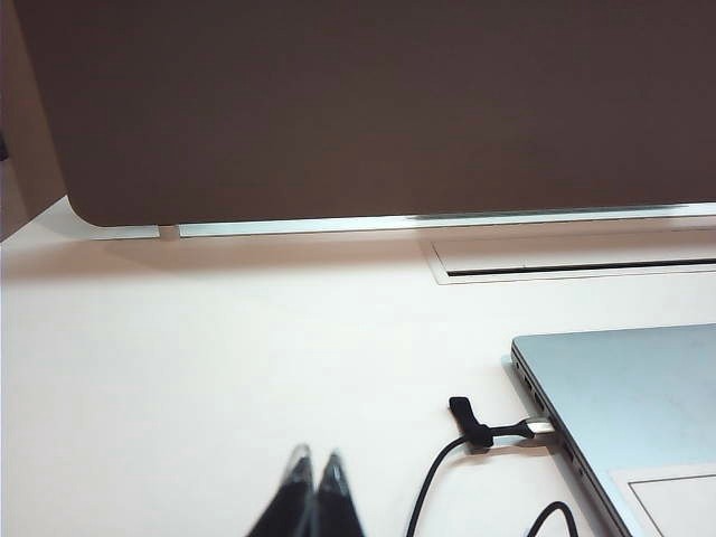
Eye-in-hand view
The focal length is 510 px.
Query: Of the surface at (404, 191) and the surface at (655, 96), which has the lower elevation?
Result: surface at (404, 191)
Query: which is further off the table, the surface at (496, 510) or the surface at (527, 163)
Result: surface at (527, 163)
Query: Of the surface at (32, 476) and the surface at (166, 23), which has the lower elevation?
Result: surface at (32, 476)
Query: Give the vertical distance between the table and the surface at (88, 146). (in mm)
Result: 120
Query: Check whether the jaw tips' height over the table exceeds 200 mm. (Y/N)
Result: N
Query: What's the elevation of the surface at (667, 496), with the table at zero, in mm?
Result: 21
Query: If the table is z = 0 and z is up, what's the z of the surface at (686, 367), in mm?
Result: 21
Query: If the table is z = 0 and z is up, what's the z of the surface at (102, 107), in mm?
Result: 162
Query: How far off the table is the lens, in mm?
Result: 242
